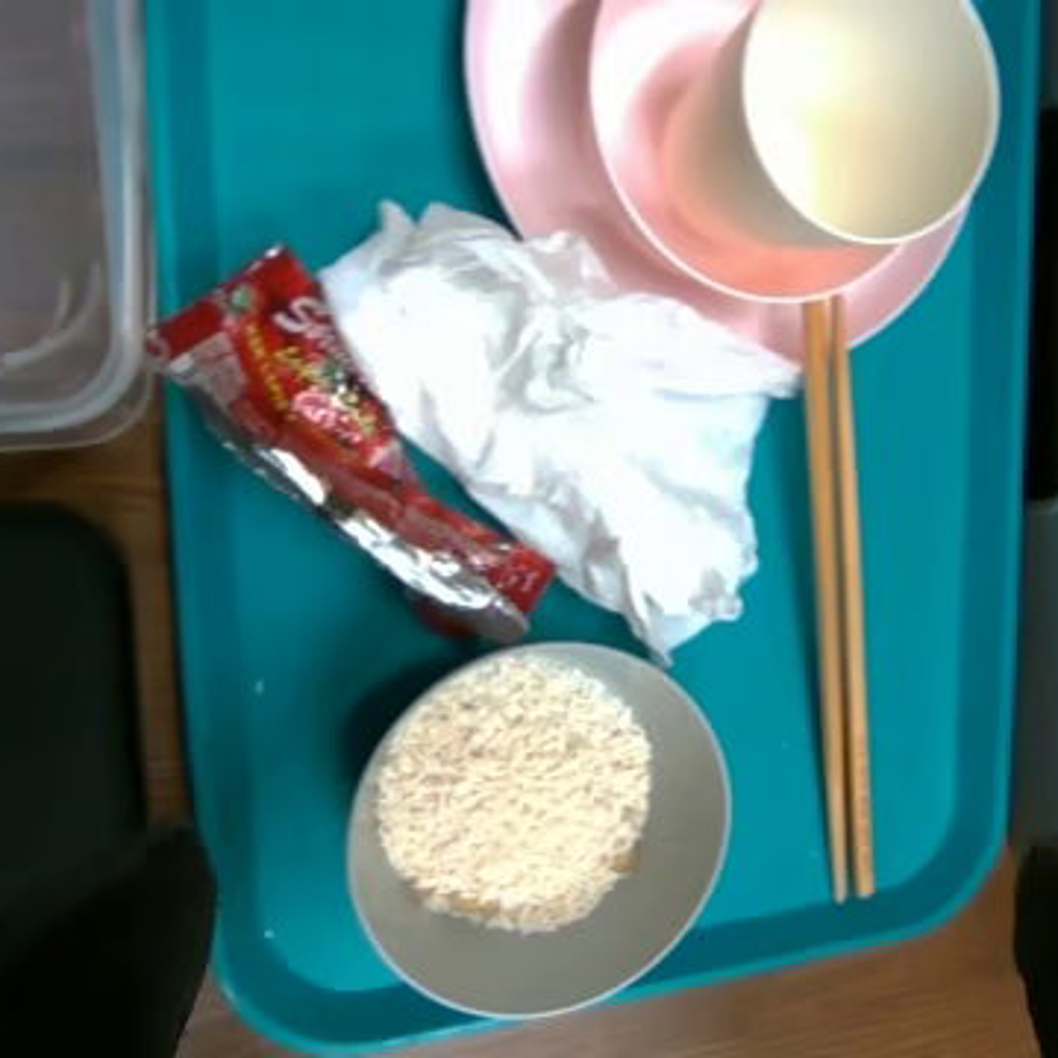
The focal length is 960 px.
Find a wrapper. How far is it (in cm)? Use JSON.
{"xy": [339, 442], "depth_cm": 28.6}
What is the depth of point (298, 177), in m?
0.292
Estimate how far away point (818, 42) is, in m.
0.254
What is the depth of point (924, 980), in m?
0.404
